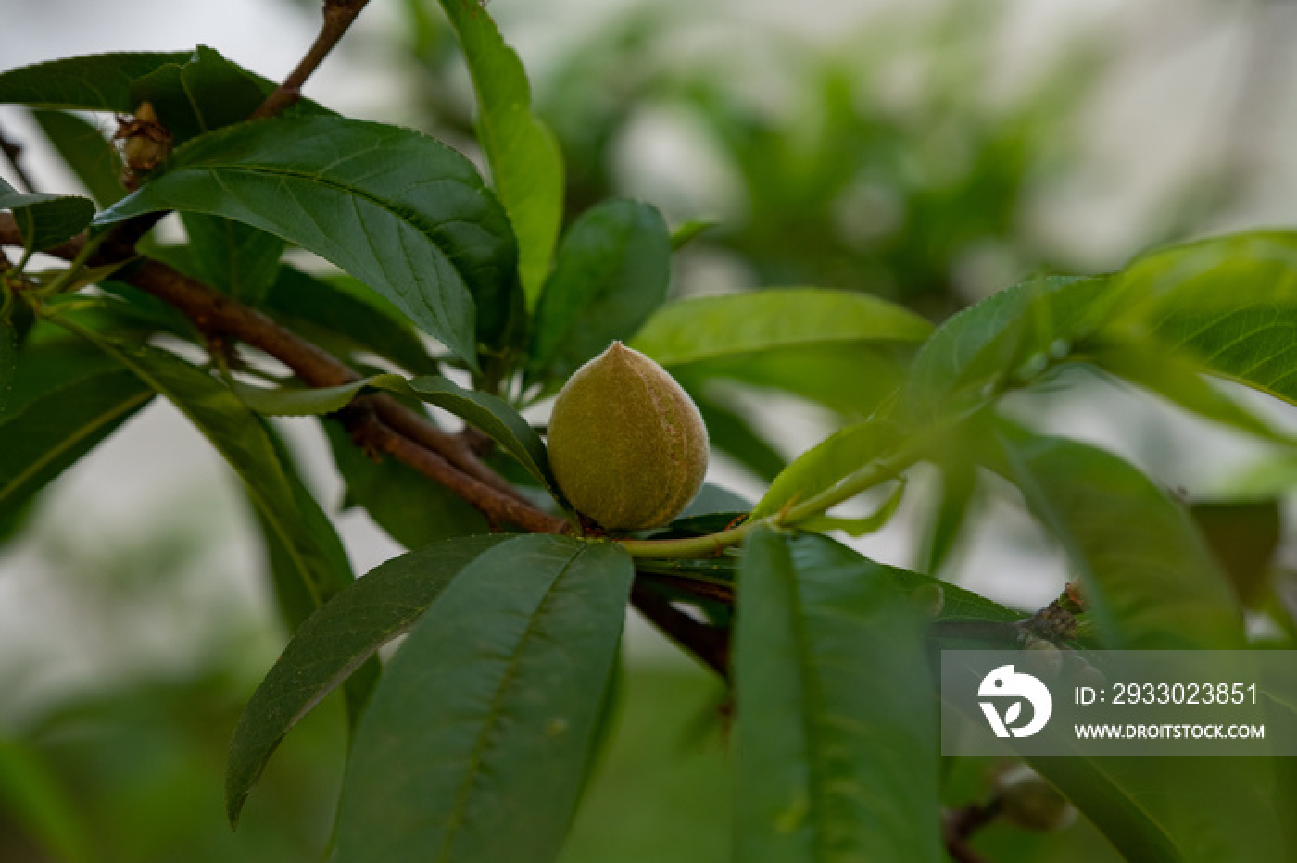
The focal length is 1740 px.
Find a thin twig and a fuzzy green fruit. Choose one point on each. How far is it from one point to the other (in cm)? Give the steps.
Thin twig: pixel (449, 475), depth: about 30.4 cm
Fuzzy green fruit: pixel (627, 441), depth: about 27.5 cm
Gap in the image plane: about 3.2 cm
Depth gap = 30.4 - 27.5 = 2.9 cm
Straight-line distance = sqrt(gap in the image plane^2 + depth gap^2) = sqrt(3.2^2 + 2.9^2) = 4.3 cm
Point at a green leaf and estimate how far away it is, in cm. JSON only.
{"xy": [360, 213], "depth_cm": 28.6}
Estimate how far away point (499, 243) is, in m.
0.303
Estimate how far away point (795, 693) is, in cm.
22.7
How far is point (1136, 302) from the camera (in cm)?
25.1
